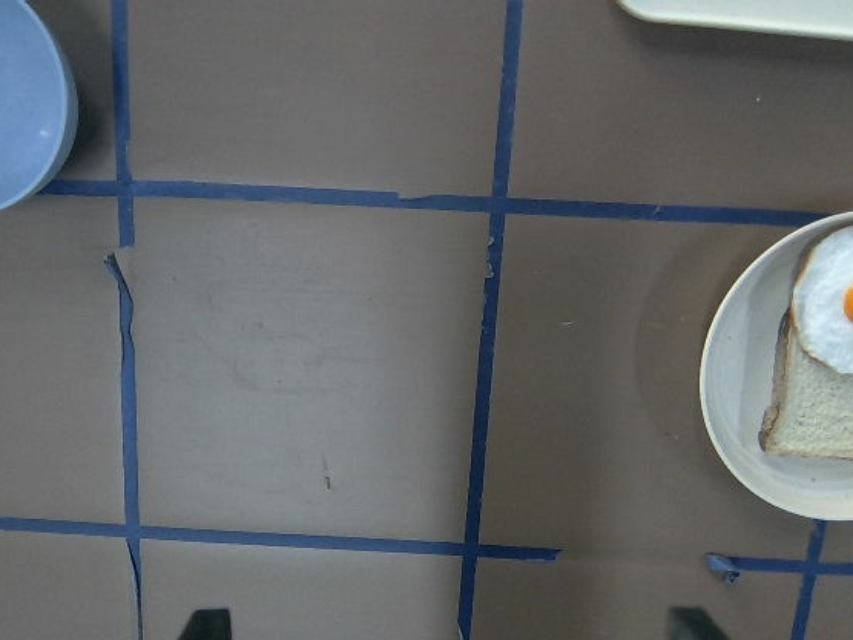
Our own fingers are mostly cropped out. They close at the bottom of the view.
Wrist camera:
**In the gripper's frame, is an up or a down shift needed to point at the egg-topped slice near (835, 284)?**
Move the gripper up.

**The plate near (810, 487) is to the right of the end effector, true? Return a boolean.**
True

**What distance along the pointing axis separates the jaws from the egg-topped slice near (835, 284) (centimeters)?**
Still 28 centimeters.

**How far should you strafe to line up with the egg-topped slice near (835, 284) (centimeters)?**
26 centimeters to the right, more or less.

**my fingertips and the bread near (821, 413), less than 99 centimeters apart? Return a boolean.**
True

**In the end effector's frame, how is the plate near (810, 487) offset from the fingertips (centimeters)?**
Move the gripper 28 centimeters to the right, 6 centimeters down and 32 centimeters forward.

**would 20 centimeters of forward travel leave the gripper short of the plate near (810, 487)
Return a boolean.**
True

